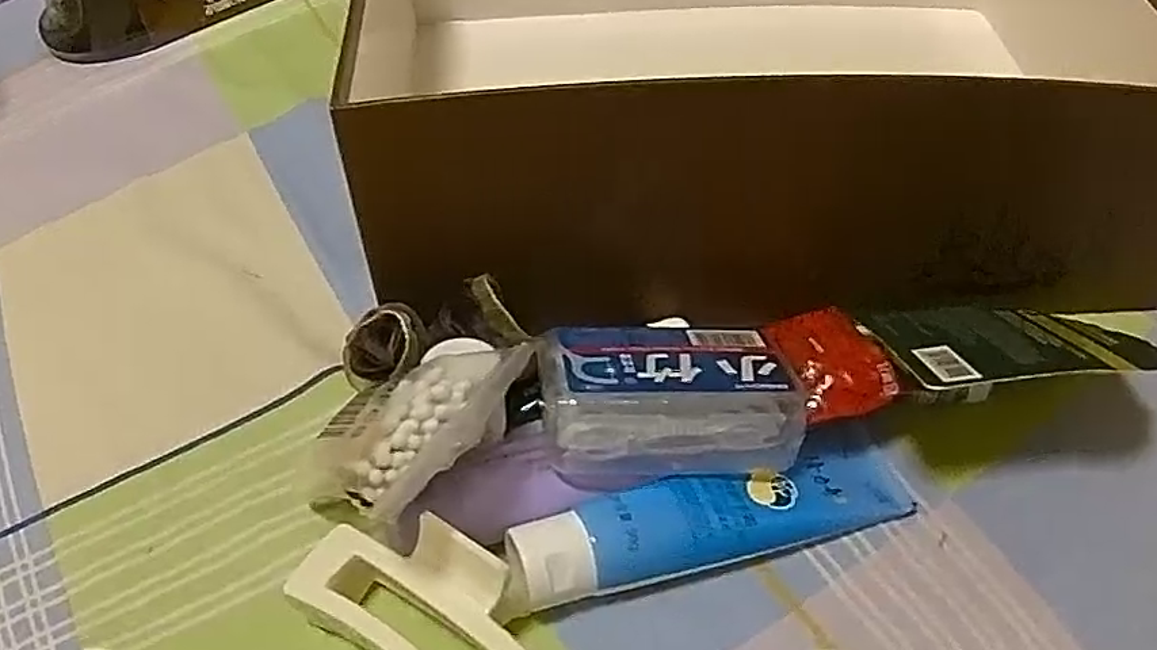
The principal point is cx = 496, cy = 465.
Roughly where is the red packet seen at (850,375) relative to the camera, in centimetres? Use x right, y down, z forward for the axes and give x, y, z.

(13.4, -1.5, 33.2)

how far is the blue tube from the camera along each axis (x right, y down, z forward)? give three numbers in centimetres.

(6.6, 3.5, 31.5)

